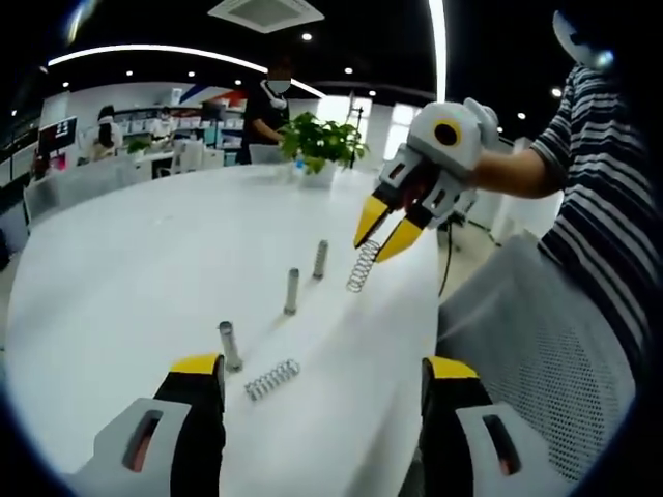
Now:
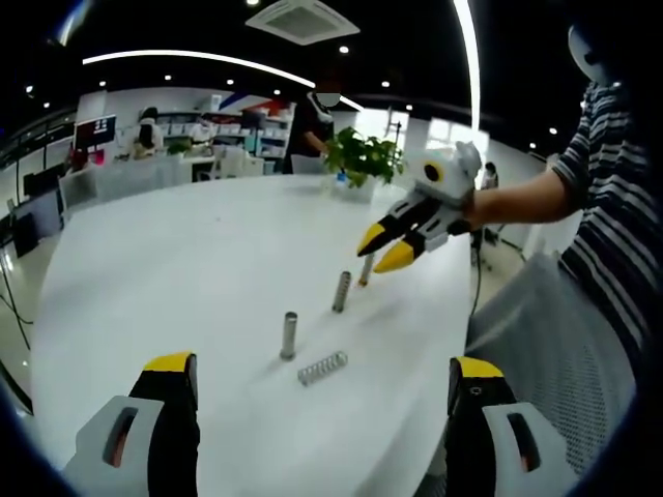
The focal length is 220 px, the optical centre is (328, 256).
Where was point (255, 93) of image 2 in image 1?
[216, 84]
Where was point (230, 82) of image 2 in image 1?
[191, 74]
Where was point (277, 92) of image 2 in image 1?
[238, 82]
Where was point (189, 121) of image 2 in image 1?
[149, 117]
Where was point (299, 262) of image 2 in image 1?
[250, 257]
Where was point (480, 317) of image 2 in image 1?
[451, 305]
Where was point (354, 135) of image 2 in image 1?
[312, 120]
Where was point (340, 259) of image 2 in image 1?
[297, 251]
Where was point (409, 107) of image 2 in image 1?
[372, 93]
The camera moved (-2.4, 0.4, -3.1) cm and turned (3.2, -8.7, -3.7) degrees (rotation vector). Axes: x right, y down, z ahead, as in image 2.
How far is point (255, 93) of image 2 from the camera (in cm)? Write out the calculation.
Same point in image 1: (216, 84)
Lens distortion: too large to triangulate
Depth: about 386.9 cm
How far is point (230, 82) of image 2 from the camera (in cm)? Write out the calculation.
Same point in image 1: (191, 74)
Lens distortion: too large to triangulate
Depth: about 337.4 cm
